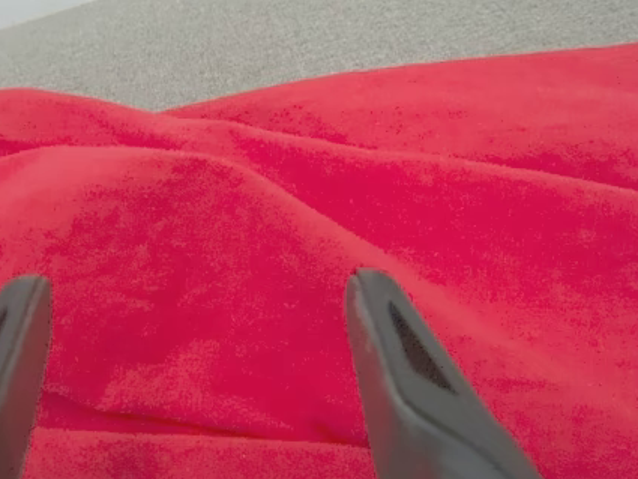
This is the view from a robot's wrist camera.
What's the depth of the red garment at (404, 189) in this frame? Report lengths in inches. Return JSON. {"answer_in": 8.1}
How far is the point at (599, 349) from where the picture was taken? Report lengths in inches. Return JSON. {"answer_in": 6.7}
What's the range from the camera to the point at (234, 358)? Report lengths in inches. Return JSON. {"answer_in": 6.8}
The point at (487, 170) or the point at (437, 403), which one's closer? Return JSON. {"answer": "point at (437, 403)"}
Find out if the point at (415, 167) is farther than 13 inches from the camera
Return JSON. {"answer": false}
